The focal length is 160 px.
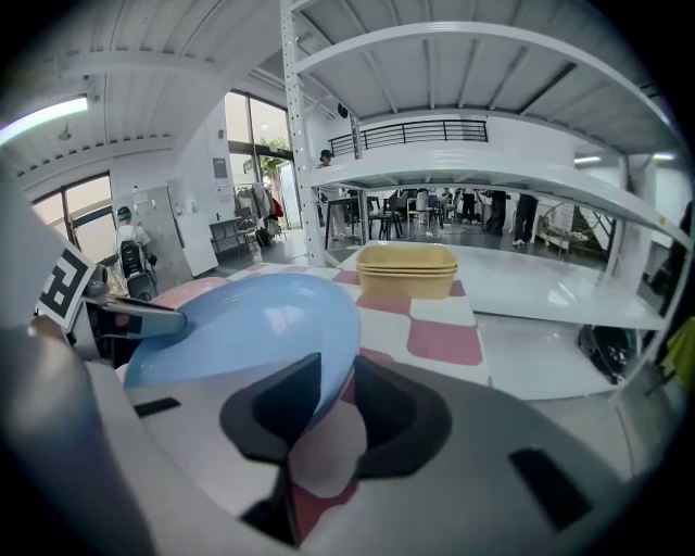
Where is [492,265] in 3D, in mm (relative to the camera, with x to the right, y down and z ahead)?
(691, -56, 583)

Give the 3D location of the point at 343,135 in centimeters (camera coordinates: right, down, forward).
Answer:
(16.3, -539.0, 504.6)

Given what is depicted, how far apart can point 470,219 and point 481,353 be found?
5.379m

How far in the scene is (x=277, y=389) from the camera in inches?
2.53

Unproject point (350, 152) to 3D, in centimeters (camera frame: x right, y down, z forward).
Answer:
(41.1, -476.3, 534.1)

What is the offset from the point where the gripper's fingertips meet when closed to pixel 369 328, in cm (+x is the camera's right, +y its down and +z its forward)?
(4.6, 1.2, 9.7)

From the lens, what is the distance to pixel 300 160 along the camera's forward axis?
45.6 cm

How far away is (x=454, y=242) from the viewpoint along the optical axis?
234.2cm

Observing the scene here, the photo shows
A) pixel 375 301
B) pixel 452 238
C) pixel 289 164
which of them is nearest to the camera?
pixel 375 301

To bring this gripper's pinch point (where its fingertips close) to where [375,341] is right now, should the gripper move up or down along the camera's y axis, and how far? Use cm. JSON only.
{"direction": "down", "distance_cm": 2.1}

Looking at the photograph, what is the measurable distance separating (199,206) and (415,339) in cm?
374.5

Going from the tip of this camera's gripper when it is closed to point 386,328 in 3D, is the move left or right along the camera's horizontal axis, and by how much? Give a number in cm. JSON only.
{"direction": "right", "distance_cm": 6.6}

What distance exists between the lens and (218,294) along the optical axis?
199 mm

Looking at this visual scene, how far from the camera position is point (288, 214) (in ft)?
16.005

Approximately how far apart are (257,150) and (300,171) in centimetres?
477.4

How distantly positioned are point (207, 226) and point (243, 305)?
3224 mm

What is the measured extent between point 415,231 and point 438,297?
342.5 centimetres

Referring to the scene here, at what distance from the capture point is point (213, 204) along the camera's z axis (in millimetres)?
2624

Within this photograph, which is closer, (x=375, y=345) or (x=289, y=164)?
(x=375, y=345)

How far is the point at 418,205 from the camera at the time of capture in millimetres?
3660

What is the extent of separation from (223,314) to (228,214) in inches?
151.01

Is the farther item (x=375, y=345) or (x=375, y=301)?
(x=375, y=301)

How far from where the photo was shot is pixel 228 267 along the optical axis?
241.8 cm

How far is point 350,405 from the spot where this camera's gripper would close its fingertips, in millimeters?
56

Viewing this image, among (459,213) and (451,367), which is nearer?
(451,367)

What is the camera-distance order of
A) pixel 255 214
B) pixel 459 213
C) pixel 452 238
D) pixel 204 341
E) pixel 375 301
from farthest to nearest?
pixel 459 213 > pixel 255 214 > pixel 452 238 > pixel 375 301 > pixel 204 341

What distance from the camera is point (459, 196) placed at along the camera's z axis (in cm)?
372.0
